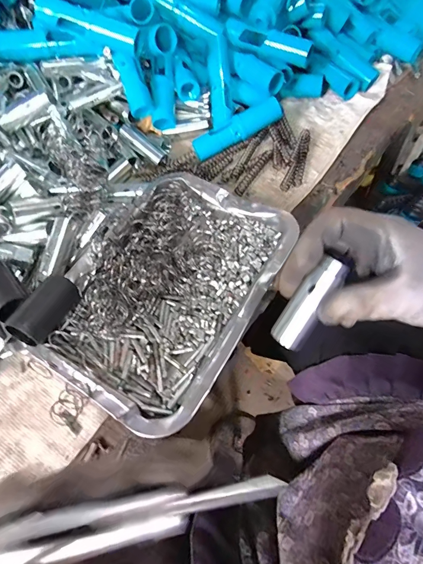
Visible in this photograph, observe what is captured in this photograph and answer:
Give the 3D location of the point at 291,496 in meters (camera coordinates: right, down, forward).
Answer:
(0.087, 0.231, 0.375)

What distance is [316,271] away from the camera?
24.4 centimetres

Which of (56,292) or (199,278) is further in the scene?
(199,278)

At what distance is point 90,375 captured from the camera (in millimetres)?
307

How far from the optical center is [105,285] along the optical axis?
346mm

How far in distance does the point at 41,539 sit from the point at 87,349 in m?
0.202

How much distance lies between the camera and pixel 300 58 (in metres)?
0.451

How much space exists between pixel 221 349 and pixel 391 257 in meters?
0.153

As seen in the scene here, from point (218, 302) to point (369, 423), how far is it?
8.28 inches

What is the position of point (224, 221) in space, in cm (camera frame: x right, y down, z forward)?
(1.5, -6.9, 39.7)

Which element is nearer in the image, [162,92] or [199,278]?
[199,278]

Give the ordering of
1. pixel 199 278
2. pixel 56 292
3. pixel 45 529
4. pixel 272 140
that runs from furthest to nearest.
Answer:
pixel 272 140, pixel 199 278, pixel 56 292, pixel 45 529

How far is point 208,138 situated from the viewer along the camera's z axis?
44.9 cm

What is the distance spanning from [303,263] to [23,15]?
516 mm

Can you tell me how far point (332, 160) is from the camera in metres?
0.443

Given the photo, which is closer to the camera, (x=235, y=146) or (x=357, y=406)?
(x=357, y=406)

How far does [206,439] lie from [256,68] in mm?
748

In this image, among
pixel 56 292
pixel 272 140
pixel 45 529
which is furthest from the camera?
pixel 272 140

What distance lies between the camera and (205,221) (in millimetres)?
403

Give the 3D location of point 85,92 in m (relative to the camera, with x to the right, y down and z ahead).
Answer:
(-0.167, -0.250, 0.459)

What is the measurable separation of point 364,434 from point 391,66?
515 millimetres

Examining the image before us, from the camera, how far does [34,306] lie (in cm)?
30.1

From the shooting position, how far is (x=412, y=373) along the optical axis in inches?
16.27
